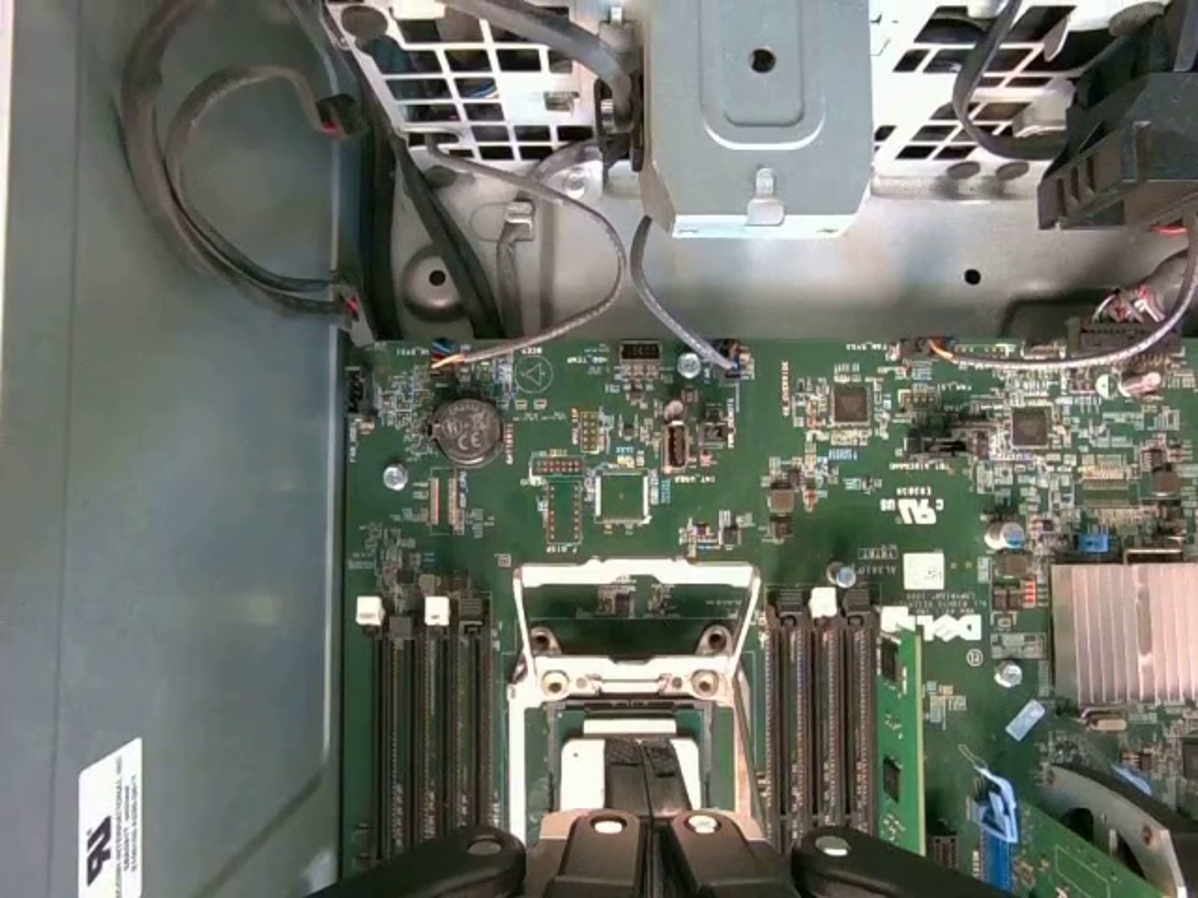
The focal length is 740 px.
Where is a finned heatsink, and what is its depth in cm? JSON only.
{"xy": [1125, 631], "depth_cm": 22.3}
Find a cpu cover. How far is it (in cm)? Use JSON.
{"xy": [628, 573], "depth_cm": 23.3}
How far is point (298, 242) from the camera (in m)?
0.21
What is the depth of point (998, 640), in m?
0.23
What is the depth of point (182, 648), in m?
0.15
